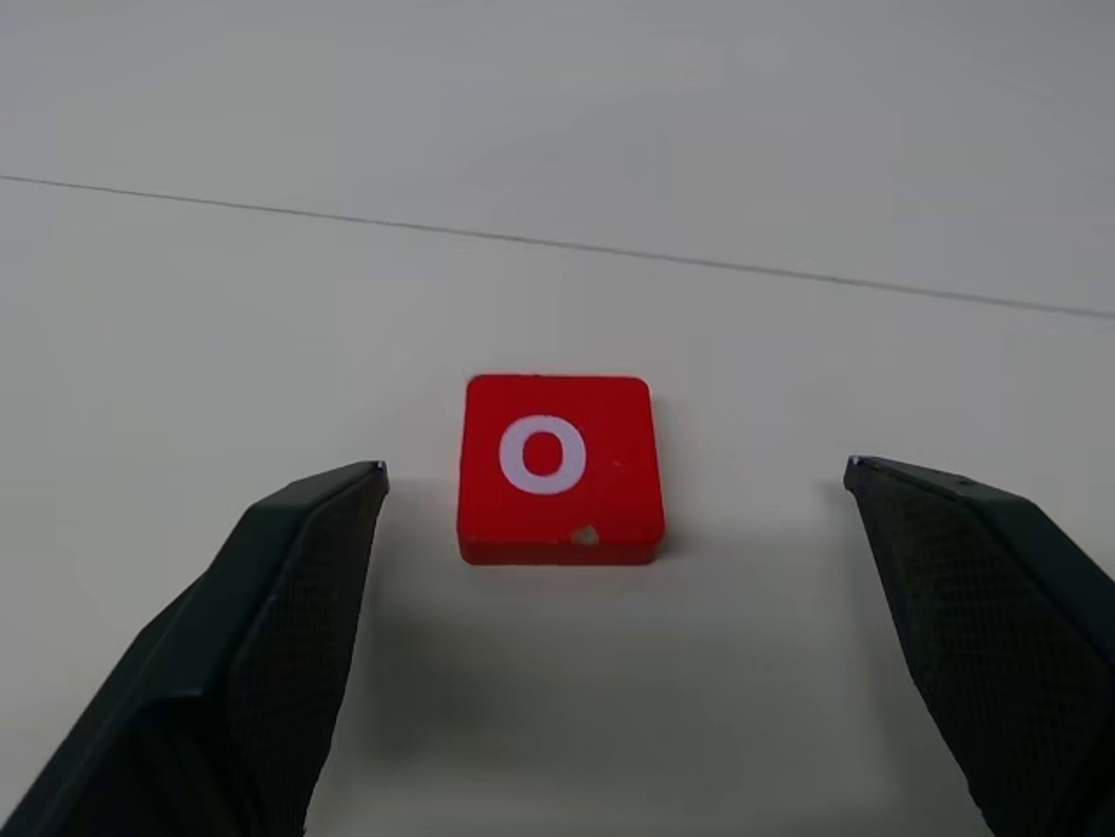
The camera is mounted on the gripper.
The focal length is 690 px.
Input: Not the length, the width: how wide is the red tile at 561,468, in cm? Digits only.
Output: 3.1
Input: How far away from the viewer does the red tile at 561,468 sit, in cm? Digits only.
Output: 10.8
